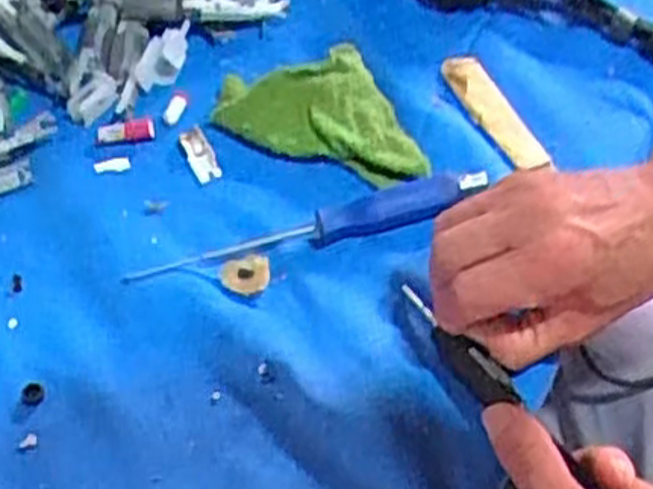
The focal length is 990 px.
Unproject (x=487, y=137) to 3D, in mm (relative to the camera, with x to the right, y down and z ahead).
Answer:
(87, -58, 545)

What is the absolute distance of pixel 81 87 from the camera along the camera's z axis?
580 mm

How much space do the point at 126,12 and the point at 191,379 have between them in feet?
0.795

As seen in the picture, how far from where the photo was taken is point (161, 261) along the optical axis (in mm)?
511

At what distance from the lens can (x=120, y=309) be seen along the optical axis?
1.629 feet

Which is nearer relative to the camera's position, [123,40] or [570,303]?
[570,303]

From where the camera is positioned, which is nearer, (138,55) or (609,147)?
(609,147)

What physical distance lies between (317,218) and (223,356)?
0.295 ft

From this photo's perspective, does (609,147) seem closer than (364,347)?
No

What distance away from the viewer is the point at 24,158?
0.556 meters

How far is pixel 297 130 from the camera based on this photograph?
0.548 metres

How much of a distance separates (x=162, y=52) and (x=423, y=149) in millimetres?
175

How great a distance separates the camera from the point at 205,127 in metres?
0.560

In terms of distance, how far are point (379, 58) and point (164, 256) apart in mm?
173

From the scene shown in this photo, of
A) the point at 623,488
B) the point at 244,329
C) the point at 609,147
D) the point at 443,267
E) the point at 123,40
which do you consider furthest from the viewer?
the point at 123,40

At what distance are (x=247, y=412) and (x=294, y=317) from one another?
0.055 m

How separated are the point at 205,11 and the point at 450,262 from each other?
0.260 meters

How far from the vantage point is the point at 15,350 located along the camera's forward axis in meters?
0.490

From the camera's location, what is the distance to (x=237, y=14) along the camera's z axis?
607 millimetres

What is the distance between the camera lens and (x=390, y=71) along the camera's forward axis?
1.864 feet

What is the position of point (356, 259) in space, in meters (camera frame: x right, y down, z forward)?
(0.015, 0.008, 0.501)

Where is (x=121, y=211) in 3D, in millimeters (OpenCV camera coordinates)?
(-110, -18, 533)

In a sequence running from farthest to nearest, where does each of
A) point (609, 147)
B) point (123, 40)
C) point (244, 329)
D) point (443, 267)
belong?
point (123, 40) → point (609, 147) → point (244, 329) → point (443, 267)
